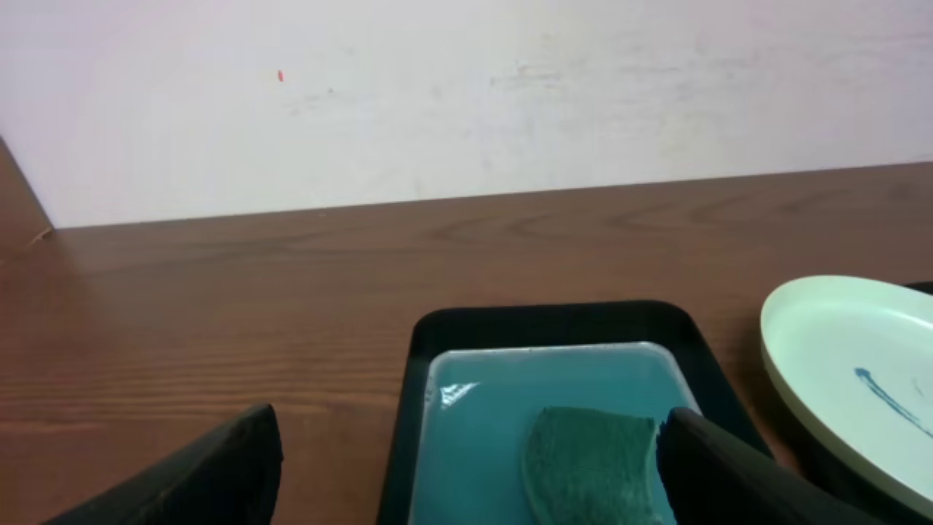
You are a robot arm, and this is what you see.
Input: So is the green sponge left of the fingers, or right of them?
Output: right
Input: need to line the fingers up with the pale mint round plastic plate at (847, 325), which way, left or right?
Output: right
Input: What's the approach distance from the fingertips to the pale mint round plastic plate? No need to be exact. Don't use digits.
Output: eight inches
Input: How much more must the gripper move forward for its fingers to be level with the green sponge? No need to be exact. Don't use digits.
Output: four inches
